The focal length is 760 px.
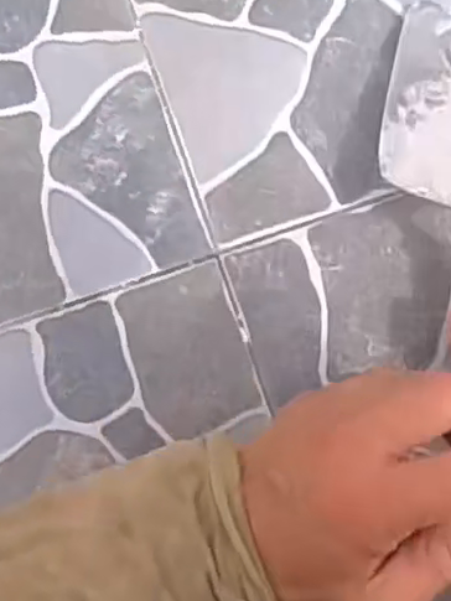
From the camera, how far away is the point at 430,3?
41.0cm

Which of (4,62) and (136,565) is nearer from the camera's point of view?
(136,565)

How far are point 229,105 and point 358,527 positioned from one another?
0.258m

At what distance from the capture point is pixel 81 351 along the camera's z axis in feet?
1.532

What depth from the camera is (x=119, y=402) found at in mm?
472

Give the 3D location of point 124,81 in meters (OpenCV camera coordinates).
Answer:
(-0.059, -0.127, 0.438)

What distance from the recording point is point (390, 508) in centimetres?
27.6

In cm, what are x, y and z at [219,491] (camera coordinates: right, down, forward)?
(-0.2, 7.7, 31.4)

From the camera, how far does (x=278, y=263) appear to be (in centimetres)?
45.5

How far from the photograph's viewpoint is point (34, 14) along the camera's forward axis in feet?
1.423

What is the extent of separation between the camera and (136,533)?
0.317 m

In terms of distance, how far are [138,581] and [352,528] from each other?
87 mm

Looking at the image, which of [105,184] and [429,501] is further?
[105,184]

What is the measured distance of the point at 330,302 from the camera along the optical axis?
459mm

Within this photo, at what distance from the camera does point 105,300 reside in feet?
1.512

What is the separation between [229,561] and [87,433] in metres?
0.191

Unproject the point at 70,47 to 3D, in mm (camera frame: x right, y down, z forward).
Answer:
(-90, -146, 437)

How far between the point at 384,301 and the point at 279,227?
0.256 ft

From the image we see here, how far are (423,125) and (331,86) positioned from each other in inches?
2.97

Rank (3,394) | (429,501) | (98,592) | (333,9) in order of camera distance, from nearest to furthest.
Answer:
(429,501)
(98,592)
(333,9)
(3,394)

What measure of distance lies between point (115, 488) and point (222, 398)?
0.133 meters

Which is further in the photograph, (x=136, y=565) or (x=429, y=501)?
(x=136, y=565)

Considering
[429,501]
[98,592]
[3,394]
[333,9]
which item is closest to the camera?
[429,501]
